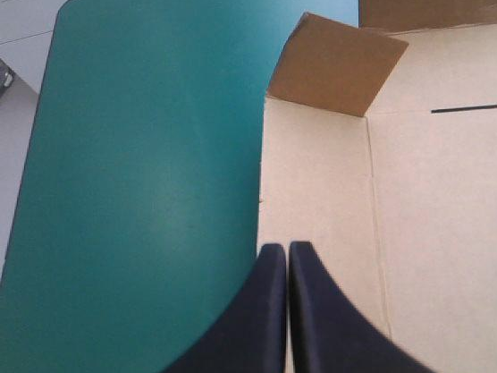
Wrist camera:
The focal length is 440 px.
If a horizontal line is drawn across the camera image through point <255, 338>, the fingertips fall above it.
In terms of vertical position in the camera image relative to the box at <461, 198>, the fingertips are further down.
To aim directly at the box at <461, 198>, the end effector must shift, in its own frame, down.
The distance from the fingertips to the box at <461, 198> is 277 mm.
